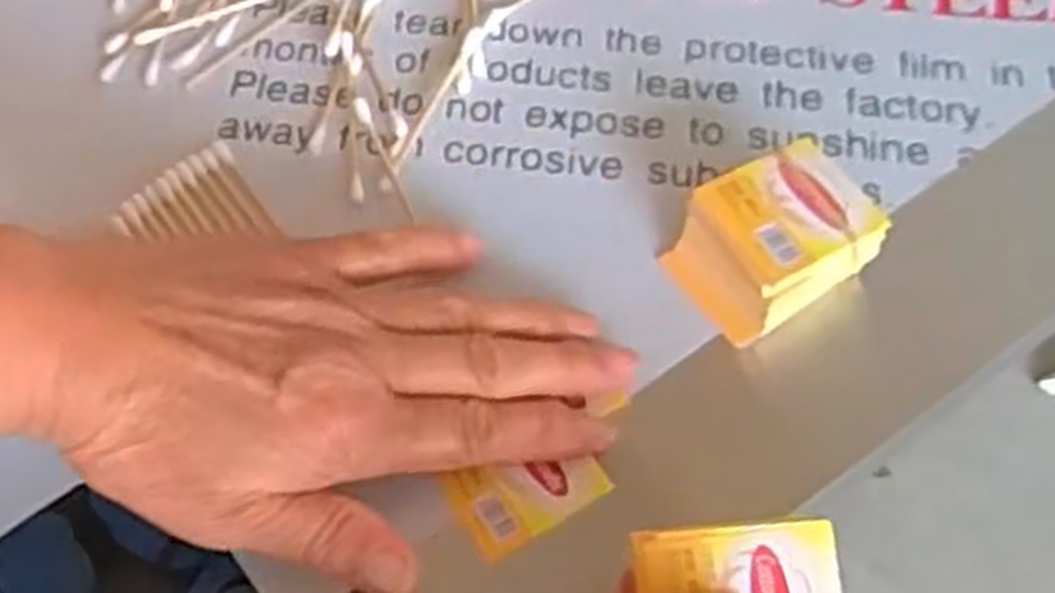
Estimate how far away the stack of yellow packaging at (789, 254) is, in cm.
37.5
